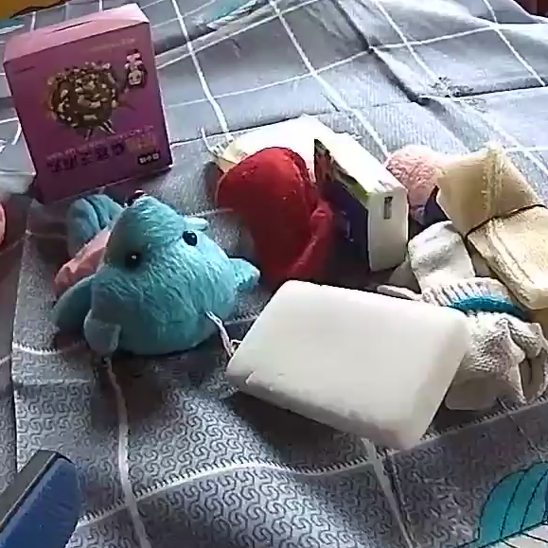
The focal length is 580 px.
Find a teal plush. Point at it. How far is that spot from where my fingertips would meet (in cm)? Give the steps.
Where the fingertips would meet: pixel (315, 443), depth ≈ 12.9 cm
Teal plush: pixel (163, 282), depth ≈ 25.0 cm
Forward = object depth − fingertip depth = 25.0 − 12.9 = 12.1 cm
Right of the fingertips ≈ -6.6 cm
Down from the fingertips ≈ -3.7 cm
Straight-line distance = √(forward² + right² + down²) = √(12.1² + (-6.6)² + (-3.7)²) = 14.3 cm
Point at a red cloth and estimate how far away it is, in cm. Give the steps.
Position in the image: (274, 192)
Opposite edges: (251, 237), (318, 195)
Size in pixels = √((318 − 251)² + (237 − 195)²) = 79 px
Physical size ≈ 4.5 cm
Depth = focal length × physical size ÷ size in pixels = 580 × 4.5 ÷ 79 = 33.0 cm
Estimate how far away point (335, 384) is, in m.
0.218
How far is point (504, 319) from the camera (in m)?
0.223
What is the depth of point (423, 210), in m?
0.333
